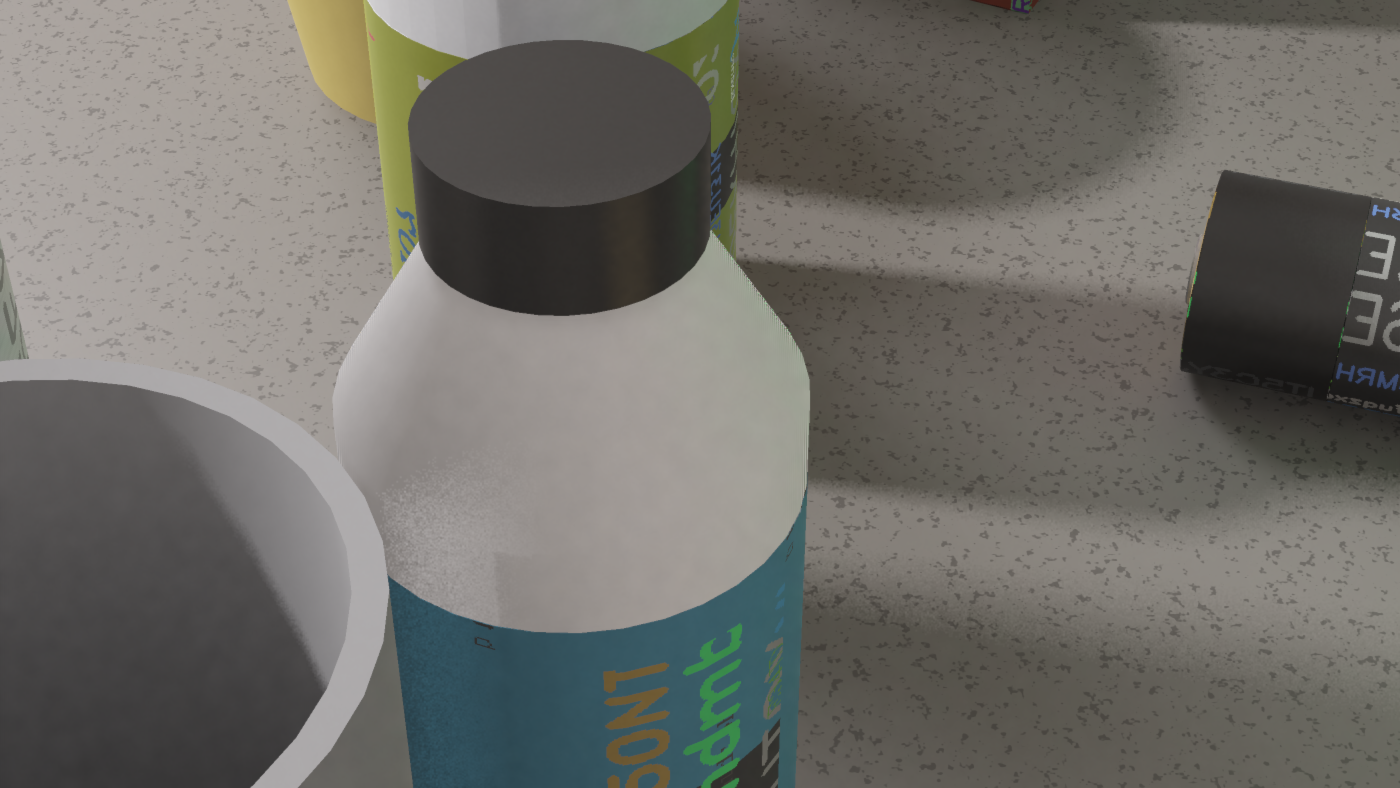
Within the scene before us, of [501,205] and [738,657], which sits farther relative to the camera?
[738,657]

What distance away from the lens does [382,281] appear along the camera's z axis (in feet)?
1.297

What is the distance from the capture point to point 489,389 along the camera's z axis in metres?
0.229

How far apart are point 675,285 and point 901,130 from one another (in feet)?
0.682

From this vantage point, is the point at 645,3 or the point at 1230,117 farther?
the point at 1230,117

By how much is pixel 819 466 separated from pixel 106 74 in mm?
175

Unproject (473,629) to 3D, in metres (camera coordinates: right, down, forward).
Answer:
(-0.024, 0.025, 0.240)

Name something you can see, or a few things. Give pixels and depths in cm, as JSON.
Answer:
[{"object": "battery", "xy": [1297, 293], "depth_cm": 35.1}]

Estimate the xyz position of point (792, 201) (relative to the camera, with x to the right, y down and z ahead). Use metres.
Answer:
(0.017, -0.035, 0.414)

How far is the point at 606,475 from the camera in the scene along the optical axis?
22.9 cm

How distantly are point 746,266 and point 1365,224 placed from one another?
0.105 metres

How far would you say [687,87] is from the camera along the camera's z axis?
23.2 centimetres

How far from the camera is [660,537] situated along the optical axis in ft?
0.761

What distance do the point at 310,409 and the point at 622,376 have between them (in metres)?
0.151

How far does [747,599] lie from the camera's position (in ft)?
0.808

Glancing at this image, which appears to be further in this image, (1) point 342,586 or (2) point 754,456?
(2) point 754,456

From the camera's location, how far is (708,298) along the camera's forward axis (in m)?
0.234

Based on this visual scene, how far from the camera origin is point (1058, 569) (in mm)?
341
